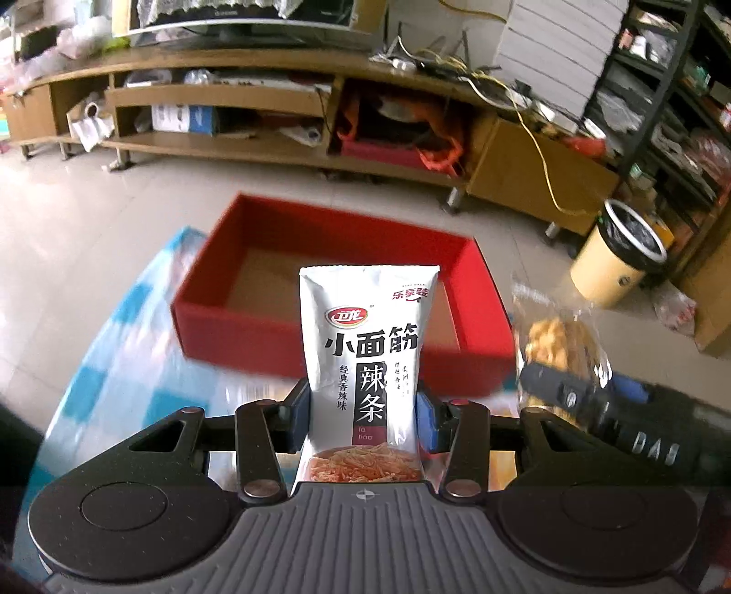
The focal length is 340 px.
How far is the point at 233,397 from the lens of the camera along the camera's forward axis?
268 mm

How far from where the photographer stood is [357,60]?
733 mm

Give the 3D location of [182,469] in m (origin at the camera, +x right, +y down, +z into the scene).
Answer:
(-0.040, 0.035, 0.061)

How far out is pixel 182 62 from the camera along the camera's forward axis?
0.614m

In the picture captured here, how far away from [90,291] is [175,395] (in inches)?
23.12

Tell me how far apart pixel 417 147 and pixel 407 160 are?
0.165 ft

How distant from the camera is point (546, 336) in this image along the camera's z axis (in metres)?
0.174

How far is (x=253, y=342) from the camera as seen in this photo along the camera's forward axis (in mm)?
249

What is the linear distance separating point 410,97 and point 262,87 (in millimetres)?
388

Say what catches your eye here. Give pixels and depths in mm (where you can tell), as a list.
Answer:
- tan waste bin (617, 256): 787 mm
- open red box (255, 333): 242 mm
- long wooden TV stand (283, 114)
- blue-and-white checked cloth (114, 357): 259 mm
- clear waffle packet (562, 338)
- white spicy-strip packet (366, 361): 135 mm

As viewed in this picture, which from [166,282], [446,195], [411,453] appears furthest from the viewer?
[446,195]

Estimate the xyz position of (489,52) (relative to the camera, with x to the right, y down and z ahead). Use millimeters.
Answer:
(422, -875, 859)

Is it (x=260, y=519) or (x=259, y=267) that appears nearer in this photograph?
(x=260, y=519)

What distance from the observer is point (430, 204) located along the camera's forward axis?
103.8cm

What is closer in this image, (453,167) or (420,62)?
(420,62)

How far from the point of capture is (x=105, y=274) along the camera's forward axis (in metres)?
0.632

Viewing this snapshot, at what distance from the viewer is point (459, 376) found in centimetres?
27.8

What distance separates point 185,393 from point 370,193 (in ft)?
2.870
